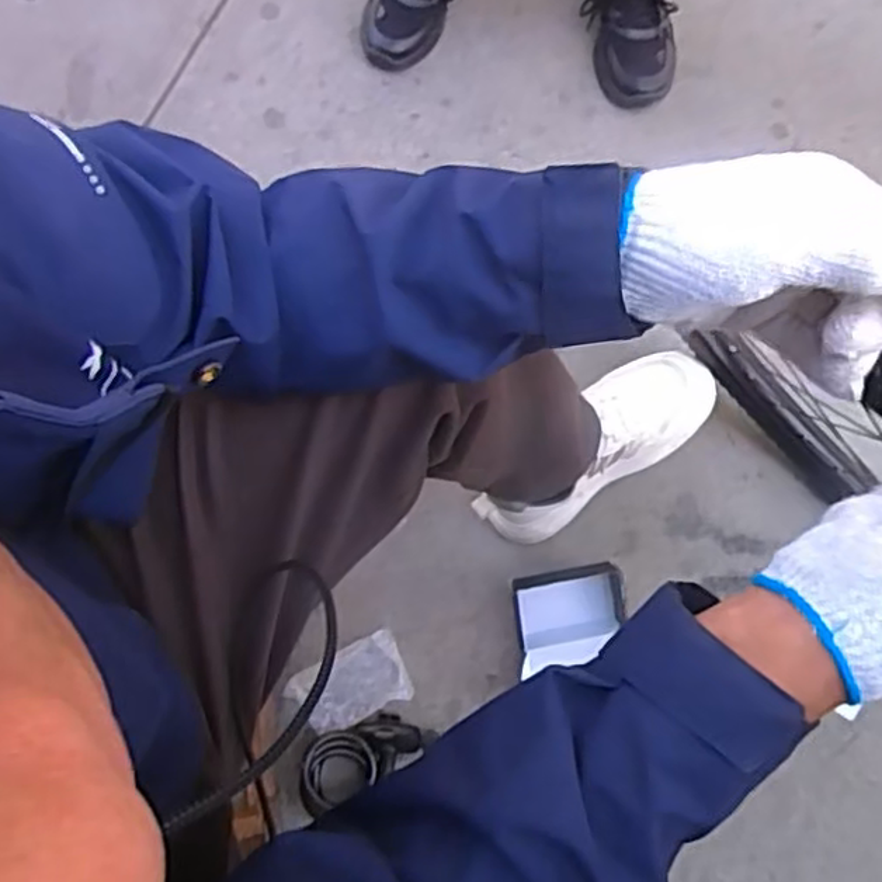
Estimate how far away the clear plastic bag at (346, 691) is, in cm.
93.5
